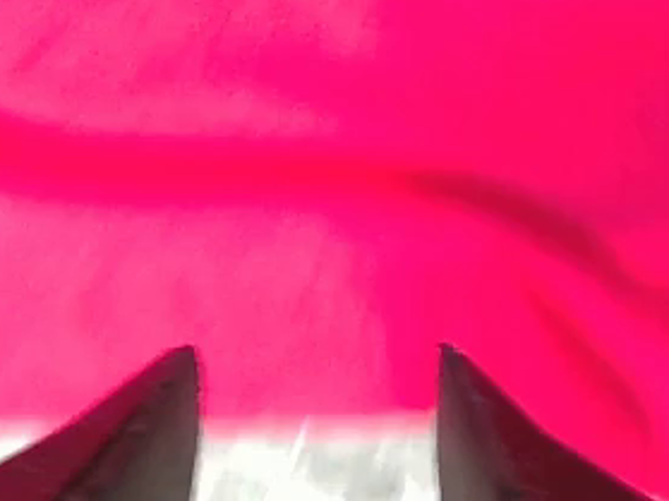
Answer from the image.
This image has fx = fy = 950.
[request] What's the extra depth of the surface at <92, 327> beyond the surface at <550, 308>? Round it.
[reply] 3 centimetres.
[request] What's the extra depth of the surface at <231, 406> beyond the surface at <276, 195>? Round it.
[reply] 3 centimetres.
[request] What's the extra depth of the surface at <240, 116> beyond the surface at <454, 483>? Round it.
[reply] 6 centimetres.
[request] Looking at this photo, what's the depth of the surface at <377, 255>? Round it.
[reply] 19 centimetres.
